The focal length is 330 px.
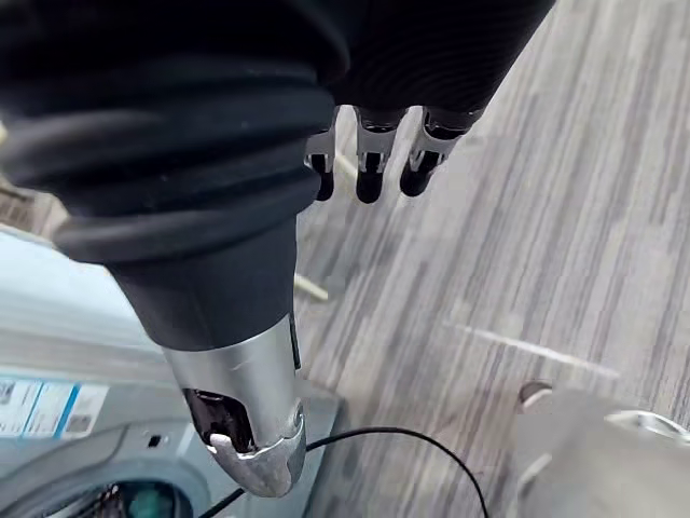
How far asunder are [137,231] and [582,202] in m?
0.846

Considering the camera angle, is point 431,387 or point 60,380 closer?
point 60,380

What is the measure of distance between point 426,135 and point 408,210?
0.788 metres

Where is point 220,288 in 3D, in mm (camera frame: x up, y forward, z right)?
(-3, 57, -20)

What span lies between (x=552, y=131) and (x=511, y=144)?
87mm

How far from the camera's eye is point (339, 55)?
54mm

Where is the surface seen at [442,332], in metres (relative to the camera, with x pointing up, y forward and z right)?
(-0.140, 0.742, 0.242)

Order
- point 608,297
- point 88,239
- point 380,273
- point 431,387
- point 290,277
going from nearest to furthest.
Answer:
point 88,239 → point 290,277 → point 608,297 → point 431,387 → point 380,273

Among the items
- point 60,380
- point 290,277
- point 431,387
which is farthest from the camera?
point 431,387

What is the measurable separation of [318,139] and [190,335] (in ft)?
0.340

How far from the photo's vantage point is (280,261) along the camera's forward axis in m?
0.064

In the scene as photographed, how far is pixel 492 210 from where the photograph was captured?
30.69 inches

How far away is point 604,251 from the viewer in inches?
24.77

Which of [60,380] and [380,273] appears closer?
[60,380]

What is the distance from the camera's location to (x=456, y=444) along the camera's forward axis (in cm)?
65.1

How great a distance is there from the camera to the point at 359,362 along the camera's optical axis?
83.0 centimetres

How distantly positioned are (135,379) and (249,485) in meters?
0.402

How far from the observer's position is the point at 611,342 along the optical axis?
1.889 feet

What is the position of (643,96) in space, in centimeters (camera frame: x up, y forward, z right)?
(37.2, 68.3, 65.6)

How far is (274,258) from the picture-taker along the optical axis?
6.2 cm

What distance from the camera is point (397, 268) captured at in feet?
2.843

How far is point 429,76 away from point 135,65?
7.1cm

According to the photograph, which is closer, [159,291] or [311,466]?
[159,291]
